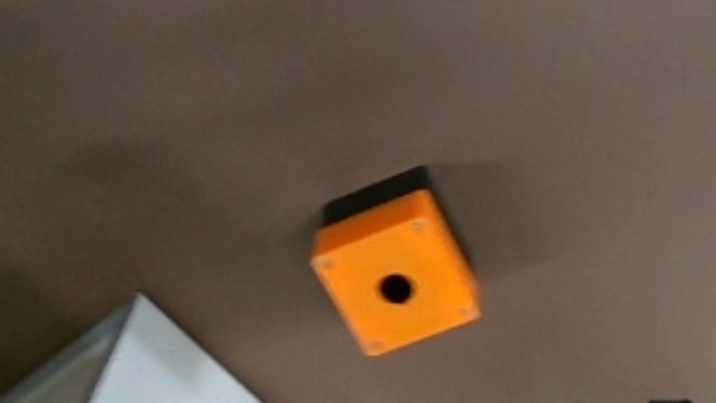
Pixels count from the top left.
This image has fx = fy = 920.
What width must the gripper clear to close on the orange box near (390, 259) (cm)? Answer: 8.2
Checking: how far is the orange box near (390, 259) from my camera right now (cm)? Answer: 53.1
